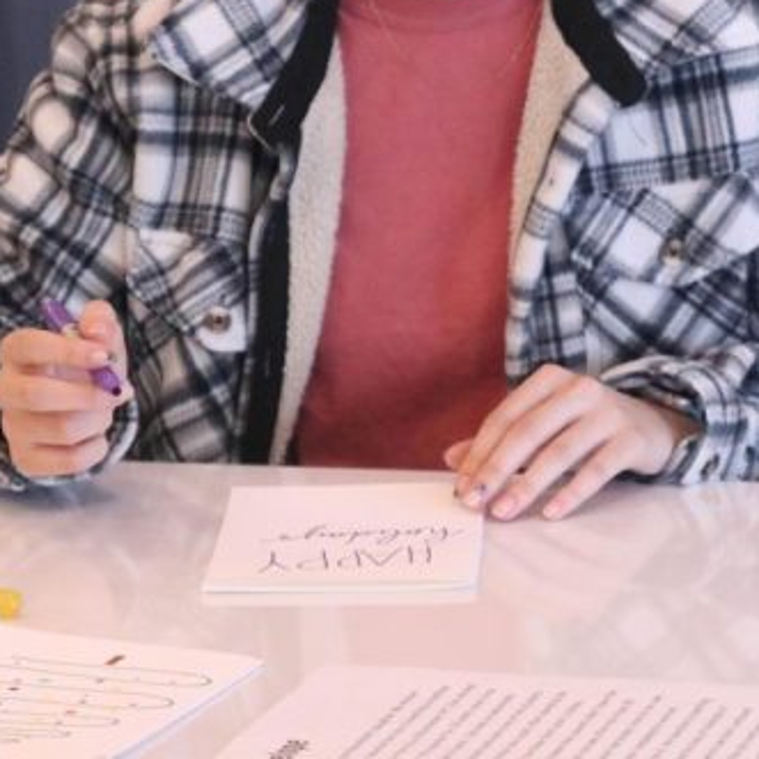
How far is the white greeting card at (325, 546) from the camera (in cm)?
295.7
